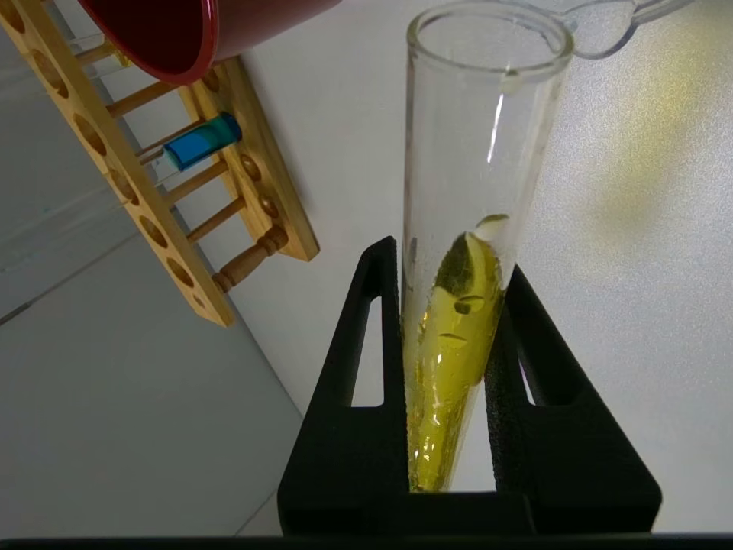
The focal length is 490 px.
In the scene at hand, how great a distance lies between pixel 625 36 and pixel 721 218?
8.4 centimetres

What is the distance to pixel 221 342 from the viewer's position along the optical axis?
59.6 centimetres

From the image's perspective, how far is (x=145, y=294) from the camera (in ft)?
1.689

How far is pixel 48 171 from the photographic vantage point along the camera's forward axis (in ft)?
1.389

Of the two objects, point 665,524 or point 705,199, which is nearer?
point 705,199

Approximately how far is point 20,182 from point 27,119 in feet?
0.166

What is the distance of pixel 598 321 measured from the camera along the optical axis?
22.2 cm

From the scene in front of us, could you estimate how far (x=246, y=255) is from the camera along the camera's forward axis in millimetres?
334

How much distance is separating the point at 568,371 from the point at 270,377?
0.614m

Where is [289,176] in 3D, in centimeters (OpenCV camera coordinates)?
(-4.9, -6.3, 32.1)

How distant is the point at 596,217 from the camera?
0.188m

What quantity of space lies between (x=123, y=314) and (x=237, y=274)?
242 millimetres

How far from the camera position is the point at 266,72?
0.882 feet

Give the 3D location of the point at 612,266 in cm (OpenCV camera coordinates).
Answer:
(10.2, -0.3, 19.8)

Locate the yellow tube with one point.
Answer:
[473, 230]

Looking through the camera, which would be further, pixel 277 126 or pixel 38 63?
pixel 277 126

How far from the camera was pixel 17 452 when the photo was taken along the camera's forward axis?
1.528ft

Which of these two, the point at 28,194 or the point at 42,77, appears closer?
the point at 42,77
